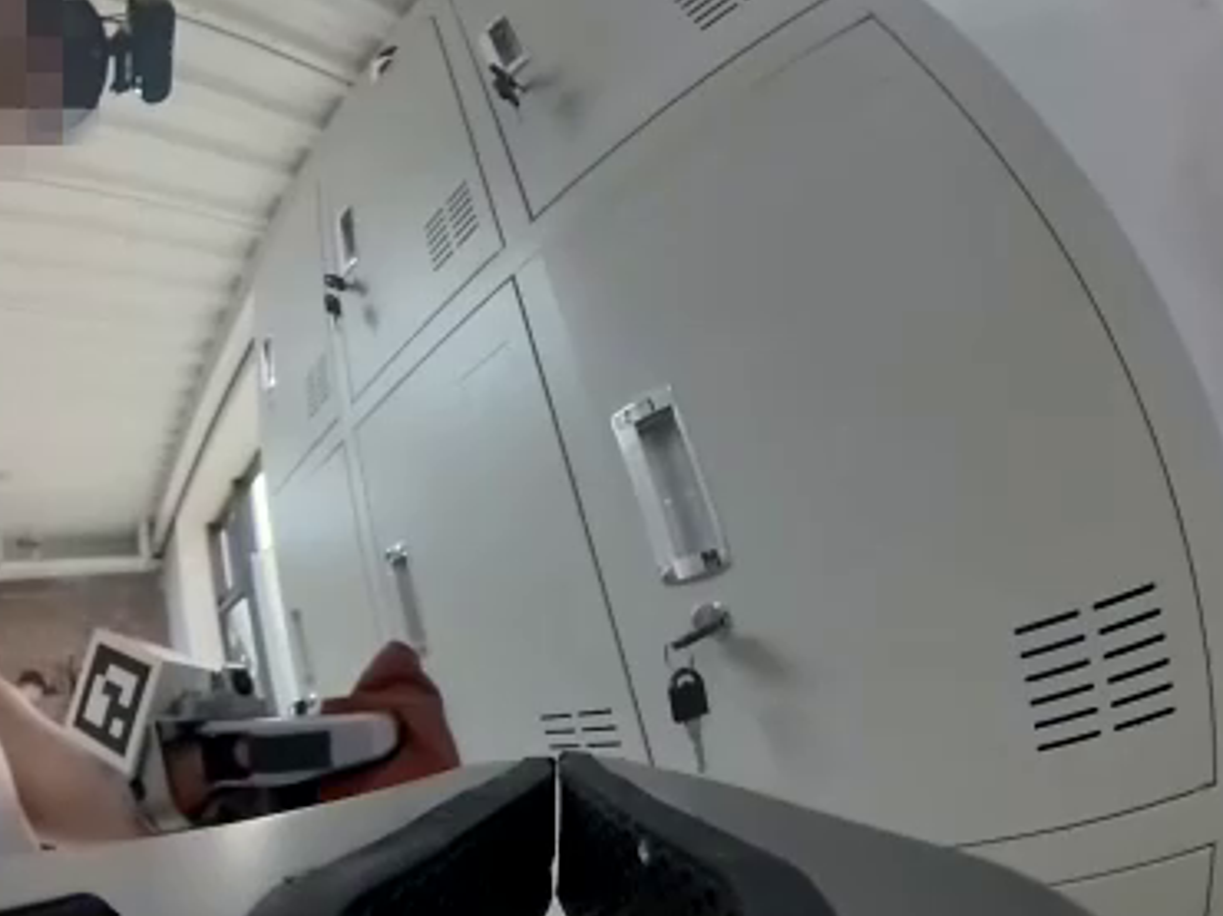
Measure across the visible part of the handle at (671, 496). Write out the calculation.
True size ≈ 10.8 cm
Edge pixels: (639, 399), (699, 578)
Size in the image = √((699 - 639)² + (578 - 399)²) = 189 px
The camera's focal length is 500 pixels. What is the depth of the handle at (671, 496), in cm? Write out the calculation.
Distance from the camera = focal length × true size / size in the image = 500 × 10.8 / 189 = 28.6 cm
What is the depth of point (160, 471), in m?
3.013
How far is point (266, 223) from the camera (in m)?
1.712
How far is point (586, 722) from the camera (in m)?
0.315
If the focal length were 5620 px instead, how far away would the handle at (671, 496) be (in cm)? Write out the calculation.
Distance from the camera = focal length × true size / size in the image = 5620 × 10.8 / 189 = 321.1 cm
